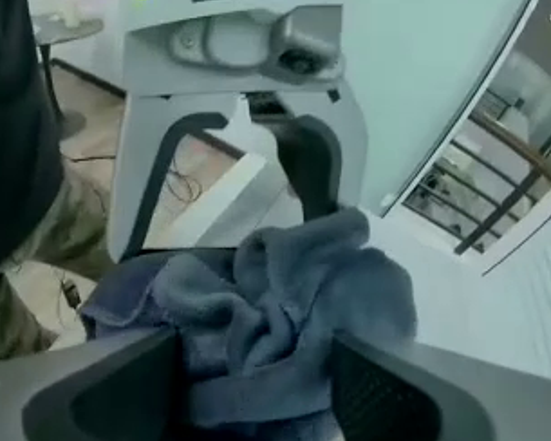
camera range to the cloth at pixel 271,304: 10.4 centimeters.
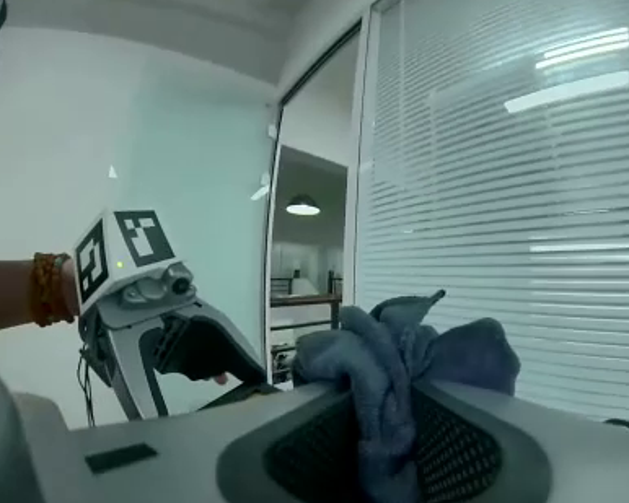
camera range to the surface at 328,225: 374.7 centimeters.
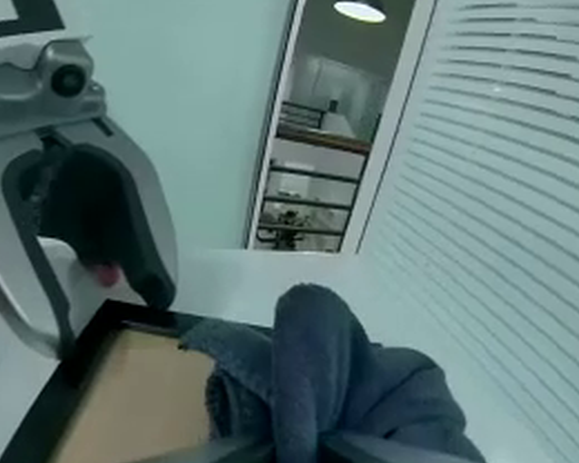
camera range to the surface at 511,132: 37.6 centimeters.
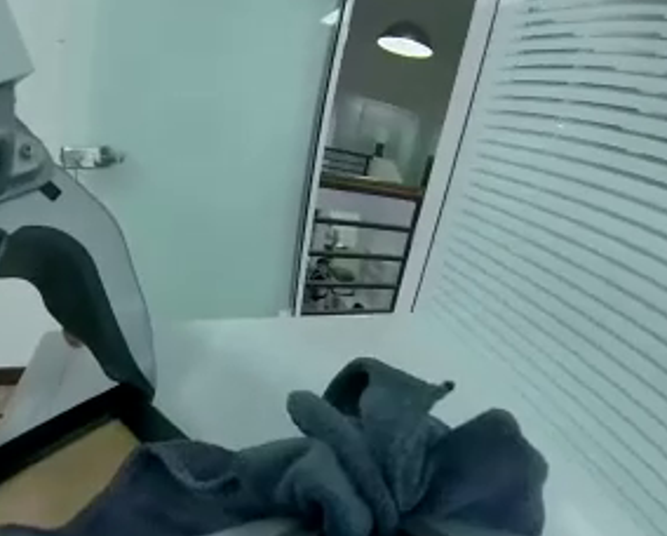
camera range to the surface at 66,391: 16.0 centimeters.
